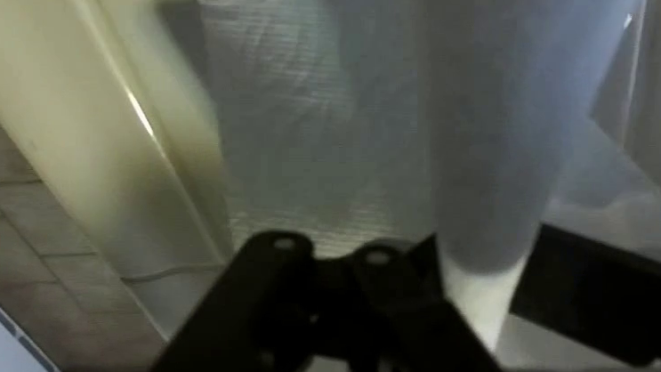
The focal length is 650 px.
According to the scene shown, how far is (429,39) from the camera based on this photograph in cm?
16.7

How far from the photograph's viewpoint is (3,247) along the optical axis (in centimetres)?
186.5

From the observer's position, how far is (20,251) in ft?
6.112

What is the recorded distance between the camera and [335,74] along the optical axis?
183 millimetres

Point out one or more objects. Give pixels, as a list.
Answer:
- tissue (503, 67)

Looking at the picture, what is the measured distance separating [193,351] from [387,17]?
0.339 ft

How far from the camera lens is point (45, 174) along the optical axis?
24.4cm

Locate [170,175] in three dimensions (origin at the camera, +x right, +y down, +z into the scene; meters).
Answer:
(-0.057, -0.004, 0.237)

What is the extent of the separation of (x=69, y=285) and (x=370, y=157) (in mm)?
1955

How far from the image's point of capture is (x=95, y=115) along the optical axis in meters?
0.218

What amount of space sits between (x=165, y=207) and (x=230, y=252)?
0.110 feet

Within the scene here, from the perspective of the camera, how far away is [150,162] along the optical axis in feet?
0.763

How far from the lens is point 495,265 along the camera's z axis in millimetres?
144

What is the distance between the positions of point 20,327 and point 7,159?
0.840m

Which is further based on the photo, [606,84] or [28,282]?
[28,282]

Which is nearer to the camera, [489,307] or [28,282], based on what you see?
[489,307]

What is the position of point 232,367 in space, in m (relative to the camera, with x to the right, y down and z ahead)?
(-0.014, 0.027, 0.098)

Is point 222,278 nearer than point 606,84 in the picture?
Yes
